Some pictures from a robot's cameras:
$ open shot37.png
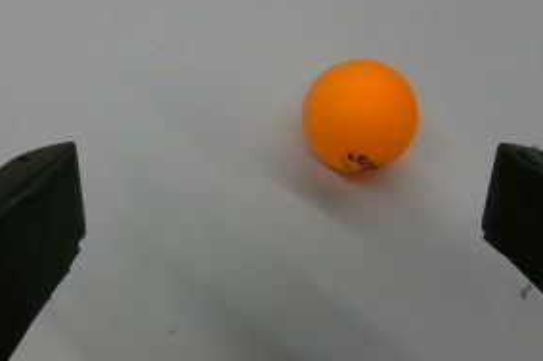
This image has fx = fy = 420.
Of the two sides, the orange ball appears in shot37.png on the right.
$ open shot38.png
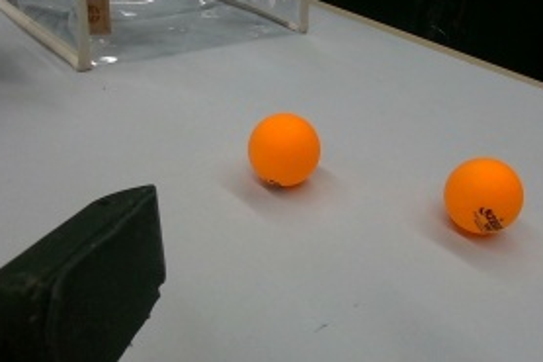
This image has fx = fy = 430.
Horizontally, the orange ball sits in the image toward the right.
